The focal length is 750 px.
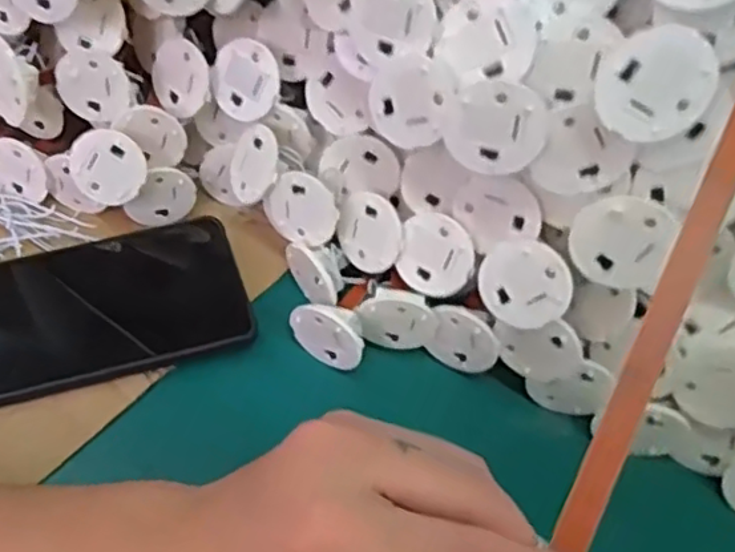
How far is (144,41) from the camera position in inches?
15.83

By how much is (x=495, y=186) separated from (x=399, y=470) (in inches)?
6.34

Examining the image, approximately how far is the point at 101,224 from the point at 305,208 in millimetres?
115

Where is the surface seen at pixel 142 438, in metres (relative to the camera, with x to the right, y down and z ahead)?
(-0.110, 0.079, 0.349)

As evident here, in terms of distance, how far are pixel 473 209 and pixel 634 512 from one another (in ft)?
0.514

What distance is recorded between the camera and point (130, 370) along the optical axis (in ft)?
1.156

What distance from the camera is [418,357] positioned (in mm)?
398

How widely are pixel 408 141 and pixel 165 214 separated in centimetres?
14.3

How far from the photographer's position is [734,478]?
1.240ft

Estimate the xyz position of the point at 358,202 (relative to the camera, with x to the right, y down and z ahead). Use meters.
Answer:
(-0.008, -0.036, 0.380)

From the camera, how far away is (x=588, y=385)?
1.234ft

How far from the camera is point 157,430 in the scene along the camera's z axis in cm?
35.3

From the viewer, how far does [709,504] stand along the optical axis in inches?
14.90

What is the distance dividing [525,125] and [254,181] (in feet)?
0.445

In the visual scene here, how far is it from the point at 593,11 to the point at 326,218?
13.8 cm

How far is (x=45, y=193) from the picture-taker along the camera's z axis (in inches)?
15.28

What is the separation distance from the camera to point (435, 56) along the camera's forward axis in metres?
0.326

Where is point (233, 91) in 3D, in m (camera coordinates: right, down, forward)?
(-0.070, -0.093, 0.378)
